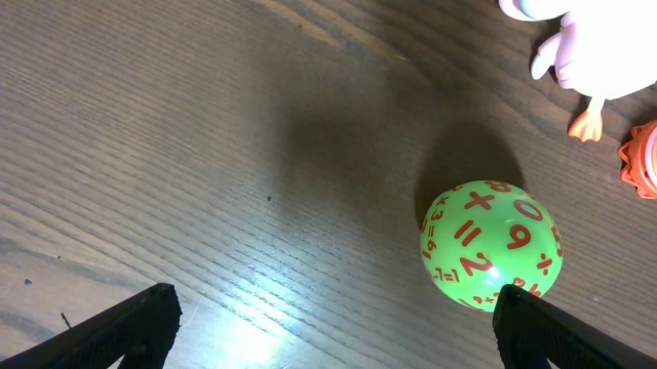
Q: How much higher or lower than the tool line is the duck, as seen by the wrist camera in centimeters?
A: 5.8 cm up
Q: how far is the duck off the gripper centerline, left or right in centimeters?
A: 14.3 cm right
Q: quick check: the orange toy left or right of the tool tip
A: right
Q: Determine how far the end effector tips are from the green numbered ball. Report lengths in centimeters.
A: 8.6 cm
Q: How much more forward travel do the fingers need to be level with the duck in centimeters?
A: 11.6 cm
